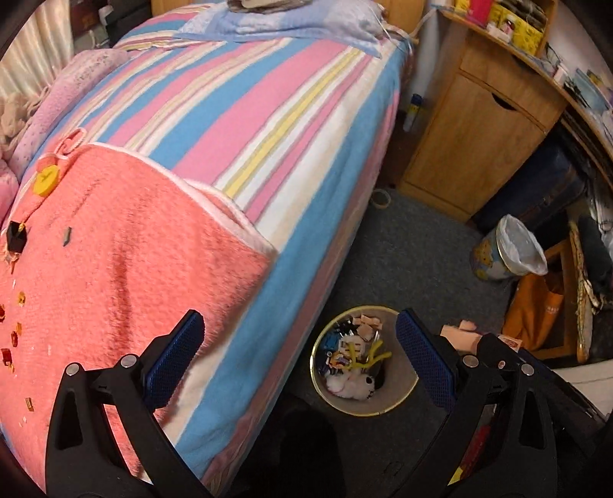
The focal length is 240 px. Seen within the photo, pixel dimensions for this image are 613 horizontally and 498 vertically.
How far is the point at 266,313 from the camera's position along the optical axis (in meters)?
0.211

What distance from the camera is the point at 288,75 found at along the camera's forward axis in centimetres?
31.9

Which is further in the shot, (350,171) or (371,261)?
(371,261)

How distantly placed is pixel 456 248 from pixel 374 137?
0.679 metres

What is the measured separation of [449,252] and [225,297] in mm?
871

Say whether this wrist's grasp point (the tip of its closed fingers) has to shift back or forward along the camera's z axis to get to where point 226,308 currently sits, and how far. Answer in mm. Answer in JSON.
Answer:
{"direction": "forward", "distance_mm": 41}

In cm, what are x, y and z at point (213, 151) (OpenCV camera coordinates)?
(-10.3, -11.1, 24.6)

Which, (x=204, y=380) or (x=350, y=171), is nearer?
(x=204, y=380)

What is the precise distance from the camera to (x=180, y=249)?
186 mm

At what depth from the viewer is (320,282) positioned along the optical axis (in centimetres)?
31.5

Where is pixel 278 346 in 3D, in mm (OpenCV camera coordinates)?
(-25, 102, 225)

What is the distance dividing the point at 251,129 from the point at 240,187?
9.2 cm

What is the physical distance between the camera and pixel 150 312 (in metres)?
0.164

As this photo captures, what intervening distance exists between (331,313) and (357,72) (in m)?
0.636

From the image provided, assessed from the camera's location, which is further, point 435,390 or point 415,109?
point 415,109

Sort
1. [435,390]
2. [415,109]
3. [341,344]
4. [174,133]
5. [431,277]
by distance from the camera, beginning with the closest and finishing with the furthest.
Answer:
[435,390] → [174,133] → [341,344] → [431,277] → [415,109]

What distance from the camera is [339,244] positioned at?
343 mm

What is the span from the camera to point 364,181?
383 millimetres

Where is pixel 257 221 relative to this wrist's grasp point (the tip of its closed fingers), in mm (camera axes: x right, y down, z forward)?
(-42, -58, 86)

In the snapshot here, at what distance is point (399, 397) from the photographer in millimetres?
396

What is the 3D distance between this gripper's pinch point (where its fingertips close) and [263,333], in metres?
0.099

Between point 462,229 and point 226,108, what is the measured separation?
3.125 ft

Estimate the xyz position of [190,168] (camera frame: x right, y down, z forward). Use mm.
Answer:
(-127, -88, 237)

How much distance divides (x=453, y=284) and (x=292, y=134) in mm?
784

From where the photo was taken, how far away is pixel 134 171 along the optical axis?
0.790ft

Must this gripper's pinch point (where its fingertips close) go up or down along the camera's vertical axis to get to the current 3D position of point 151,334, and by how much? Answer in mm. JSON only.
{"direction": "down", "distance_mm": 38}

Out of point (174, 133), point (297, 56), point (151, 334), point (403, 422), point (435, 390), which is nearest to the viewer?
point (435, 390)
